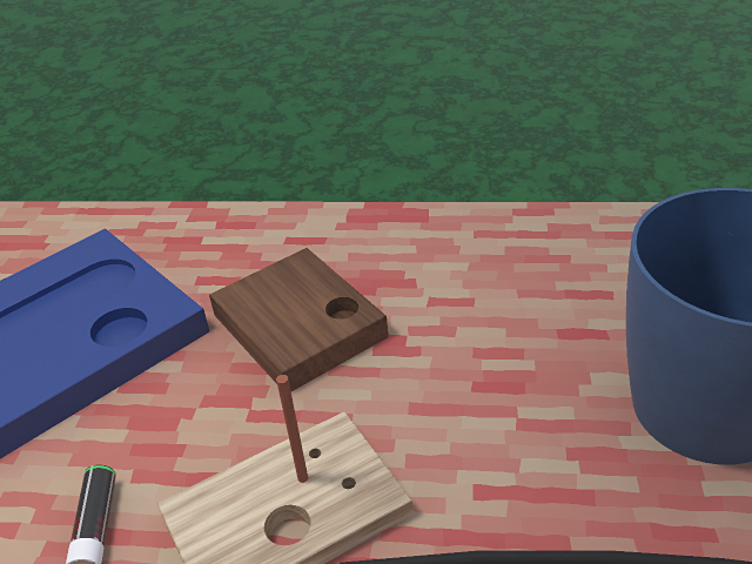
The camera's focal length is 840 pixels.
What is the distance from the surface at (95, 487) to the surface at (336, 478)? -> Approx. 109 mm.
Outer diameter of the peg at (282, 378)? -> Approx. 5 mm.
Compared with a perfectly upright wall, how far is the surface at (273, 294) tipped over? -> Approx. 90 degrees.
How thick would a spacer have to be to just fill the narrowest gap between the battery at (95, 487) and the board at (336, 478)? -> Approx. 22 mm.
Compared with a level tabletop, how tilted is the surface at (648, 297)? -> Approx. 89 degrees.
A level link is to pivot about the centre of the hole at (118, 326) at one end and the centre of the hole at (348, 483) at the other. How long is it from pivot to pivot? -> Approx. 165 mm.
